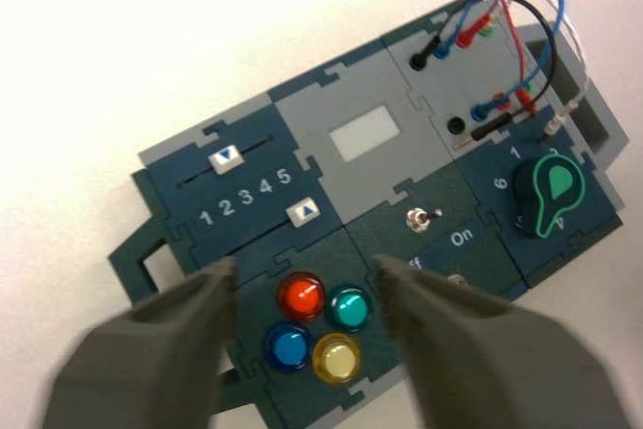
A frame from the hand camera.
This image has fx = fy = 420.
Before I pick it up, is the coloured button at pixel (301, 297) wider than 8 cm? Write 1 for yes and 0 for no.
0
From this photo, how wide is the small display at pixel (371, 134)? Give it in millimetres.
Roughly 26 mm.
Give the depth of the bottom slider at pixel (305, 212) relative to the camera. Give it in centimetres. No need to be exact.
Roughly 27 cm.
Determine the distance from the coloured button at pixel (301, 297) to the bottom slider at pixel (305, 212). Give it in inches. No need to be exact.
Roughly 2 in.
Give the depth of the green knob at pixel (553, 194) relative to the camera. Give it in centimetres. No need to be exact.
Roughly 29 cm.
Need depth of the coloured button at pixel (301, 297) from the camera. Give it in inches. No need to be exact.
Roughly 11 in.
